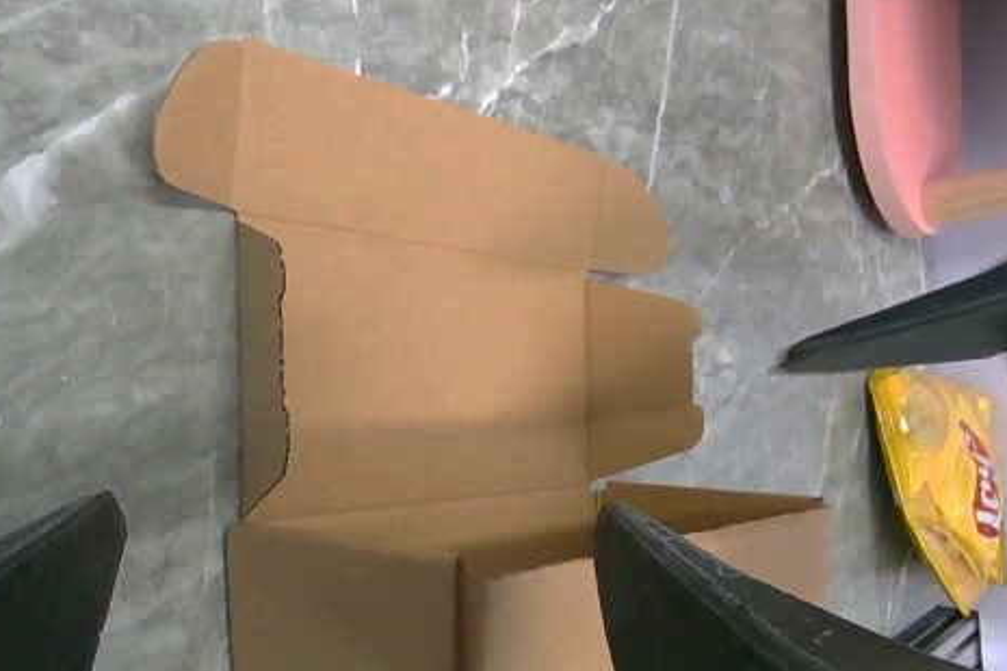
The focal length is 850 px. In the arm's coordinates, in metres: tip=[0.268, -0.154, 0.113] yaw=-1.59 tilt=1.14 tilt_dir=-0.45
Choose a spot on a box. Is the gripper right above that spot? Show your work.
Box: at (445, 377)
Spot straight below the gripper: (110, 504)
Offset right in the picture ≈ 0.123 m
Offset up in the picture ≈ 0.046 m
Picture right, in the arm's axes = (cos(yaw), sin(yaw)) = (cos(-1.59), sin(-1.59)) = (-0.019, -1.000)
Picture up, in the arm's axes = (-sin(yaw), cos(yaw)) = (1.000, -0.019)
Move = offset right · picture right + offset up · picture up = 0.123 · (-0.019, -1.000) + 0.046 · (1.000, -0.019) = (0.044, -0.124) m
Target = tip + move = (0.268, -0.154) + (0.044, -0.124) = (0.312, -0.278) m
Length of the move = √(0.044² + (-0.124)²) = 0.132 m
Lined up (within 0.02 m)? 0.132 ≥ 0.02, so no
